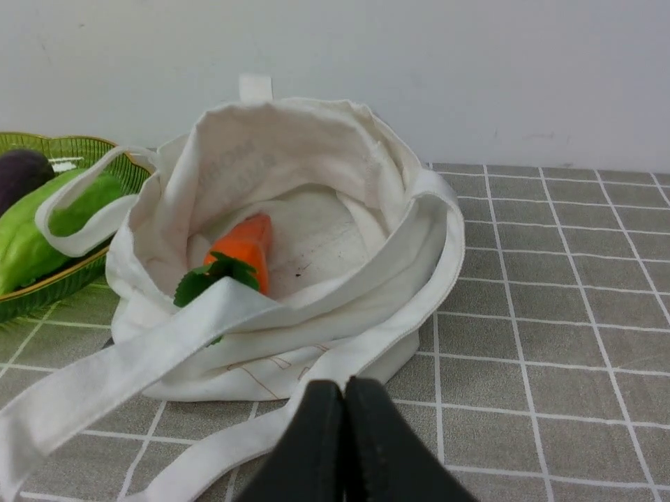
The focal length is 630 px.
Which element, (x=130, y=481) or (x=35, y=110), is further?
(x=35, y=110)

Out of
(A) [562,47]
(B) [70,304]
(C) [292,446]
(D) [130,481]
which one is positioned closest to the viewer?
(C) [292,446]

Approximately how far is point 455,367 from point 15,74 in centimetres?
46.8

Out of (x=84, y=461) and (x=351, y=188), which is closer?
(x=84, y=461)

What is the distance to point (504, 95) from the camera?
548 mm

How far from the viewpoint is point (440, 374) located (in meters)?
0.36

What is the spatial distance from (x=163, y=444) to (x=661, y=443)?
24.9cm

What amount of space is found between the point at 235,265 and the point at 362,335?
7.7 cm

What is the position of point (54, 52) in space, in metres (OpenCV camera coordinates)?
(-0.246, -0.174, 0.549)

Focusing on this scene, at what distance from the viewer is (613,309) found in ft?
1.35

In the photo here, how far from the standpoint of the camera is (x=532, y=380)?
0.35m

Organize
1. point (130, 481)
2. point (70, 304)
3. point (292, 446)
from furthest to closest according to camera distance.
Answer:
point (70, 304) > point (130, 481) > point (292, 446)

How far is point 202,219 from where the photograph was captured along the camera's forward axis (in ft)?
1.36

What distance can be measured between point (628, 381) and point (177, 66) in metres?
0.43

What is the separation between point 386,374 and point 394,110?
11.54 inches

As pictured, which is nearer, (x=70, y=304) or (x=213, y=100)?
(x=70, y=304)

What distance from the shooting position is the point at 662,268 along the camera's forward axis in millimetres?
453

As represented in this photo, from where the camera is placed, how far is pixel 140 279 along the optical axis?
1.050 feet

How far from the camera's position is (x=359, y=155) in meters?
0.42

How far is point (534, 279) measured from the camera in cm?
43.4

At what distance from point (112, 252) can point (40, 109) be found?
31.1cm

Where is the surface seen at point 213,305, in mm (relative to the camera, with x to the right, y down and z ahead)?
(-52, 23, 269)

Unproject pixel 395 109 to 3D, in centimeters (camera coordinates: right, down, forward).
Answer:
(5.3, -12.5, 56.2)
